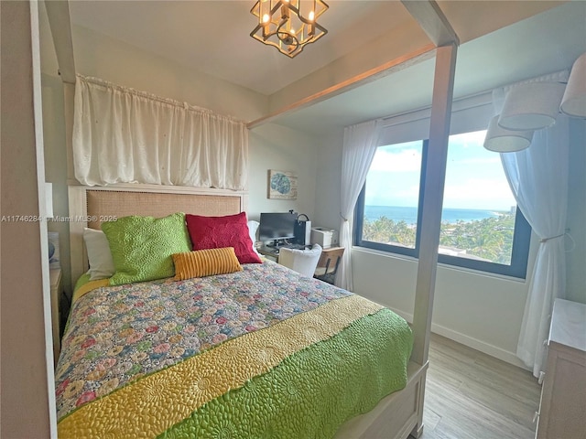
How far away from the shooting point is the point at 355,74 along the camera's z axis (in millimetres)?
2139

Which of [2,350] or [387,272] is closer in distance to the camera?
[2,350]

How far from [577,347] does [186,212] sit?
9.39 feet

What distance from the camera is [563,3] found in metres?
1.22

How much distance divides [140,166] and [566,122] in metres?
3.53

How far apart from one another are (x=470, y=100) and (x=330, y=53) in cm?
143

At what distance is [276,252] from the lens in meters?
2.87

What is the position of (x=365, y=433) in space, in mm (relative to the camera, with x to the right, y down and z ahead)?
(310, 915, 1009)

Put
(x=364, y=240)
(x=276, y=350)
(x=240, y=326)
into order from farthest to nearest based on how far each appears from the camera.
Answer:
(x=364, y=240), (x=240, y=326), (x=276, y=350)

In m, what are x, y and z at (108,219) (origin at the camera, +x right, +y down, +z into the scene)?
(-1.60, 0.00, 2.05)

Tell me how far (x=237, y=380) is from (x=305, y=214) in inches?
123

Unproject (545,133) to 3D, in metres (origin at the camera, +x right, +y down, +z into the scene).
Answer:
(2.00, -0.68, 1.87)

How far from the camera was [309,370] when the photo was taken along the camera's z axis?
0.88 meters

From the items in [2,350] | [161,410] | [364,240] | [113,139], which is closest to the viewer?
[2,350]

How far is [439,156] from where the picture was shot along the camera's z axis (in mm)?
1296

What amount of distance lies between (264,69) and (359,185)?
71.0 inches

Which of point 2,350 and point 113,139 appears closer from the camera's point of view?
point 2,350

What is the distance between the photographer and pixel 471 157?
2385 mm

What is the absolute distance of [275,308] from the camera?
1312mm

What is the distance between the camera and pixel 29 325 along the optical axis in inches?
16.5

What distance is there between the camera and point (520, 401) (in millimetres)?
1654

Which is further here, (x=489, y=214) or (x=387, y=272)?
(x=387, y=272)

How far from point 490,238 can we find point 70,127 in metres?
3.85
